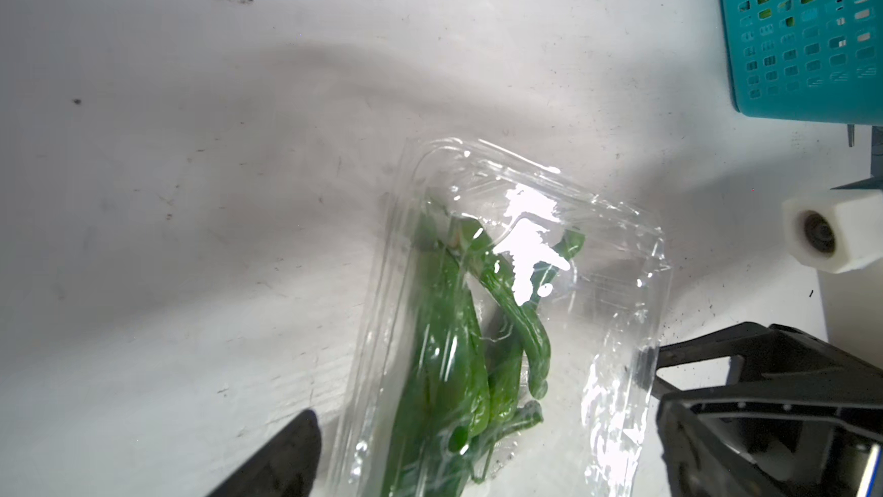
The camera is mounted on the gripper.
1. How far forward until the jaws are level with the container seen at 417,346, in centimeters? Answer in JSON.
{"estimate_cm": 5.4}
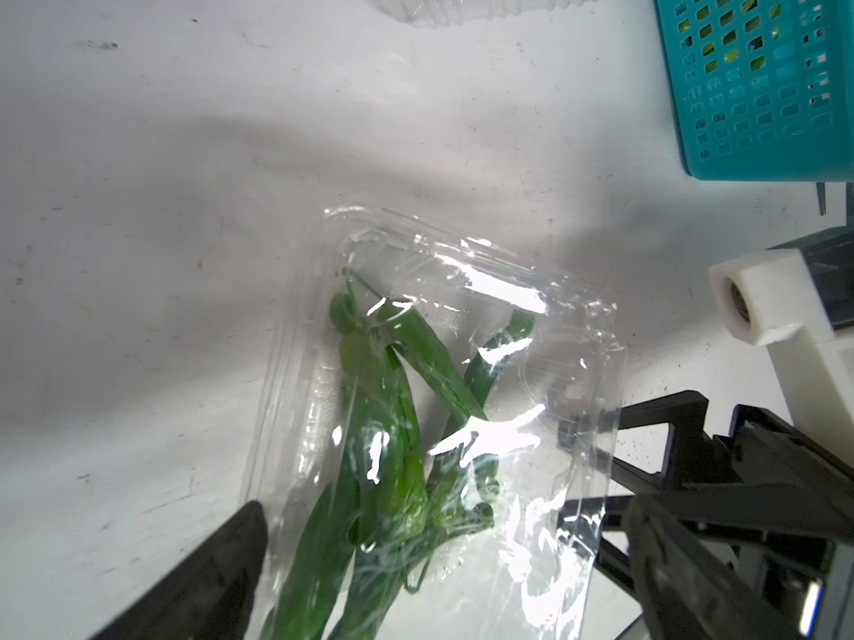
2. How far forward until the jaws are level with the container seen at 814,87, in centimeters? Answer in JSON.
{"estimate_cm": 17.2}
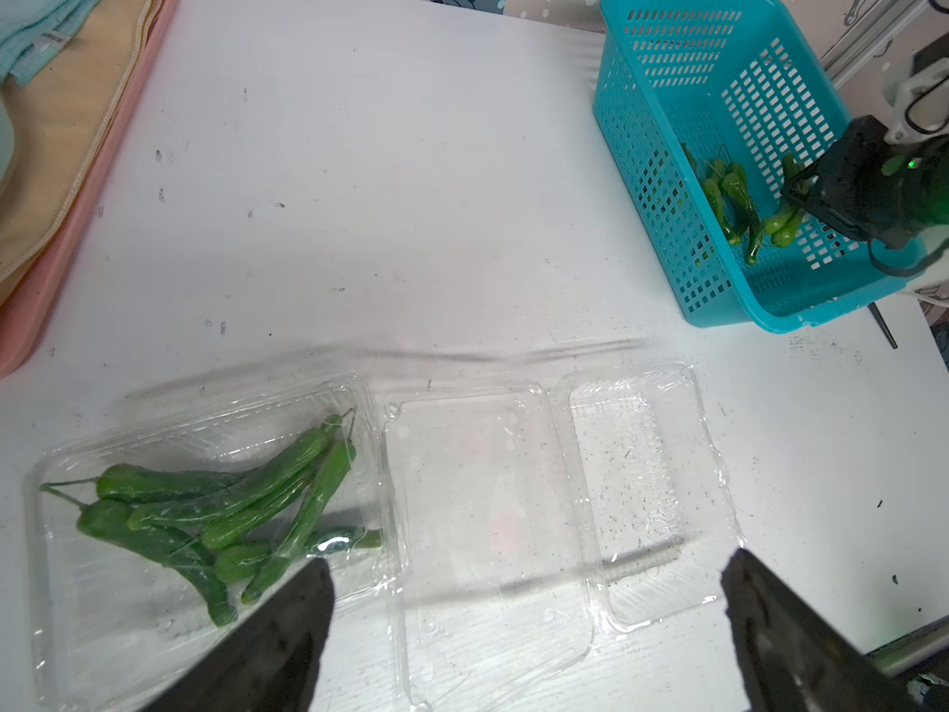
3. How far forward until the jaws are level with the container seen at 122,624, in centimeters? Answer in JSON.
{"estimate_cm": 8.3}
